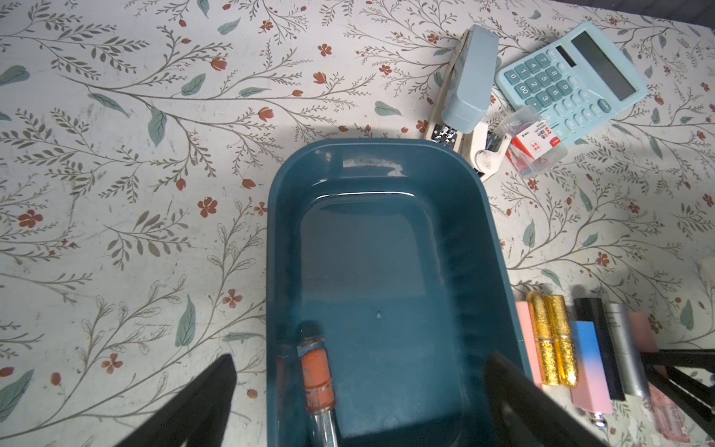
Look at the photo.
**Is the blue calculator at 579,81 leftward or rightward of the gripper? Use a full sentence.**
With the gripper as reference, the blue calculator at 579,81 sits to the right.

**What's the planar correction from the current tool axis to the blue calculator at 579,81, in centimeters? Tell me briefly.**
Move the gripper 28.3 cm right and 9.6 cm up.

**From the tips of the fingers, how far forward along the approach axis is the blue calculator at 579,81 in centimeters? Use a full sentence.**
Along where the gripper points, the separation between its tips and the blue calculator at 579,81 is 29.7 cm.

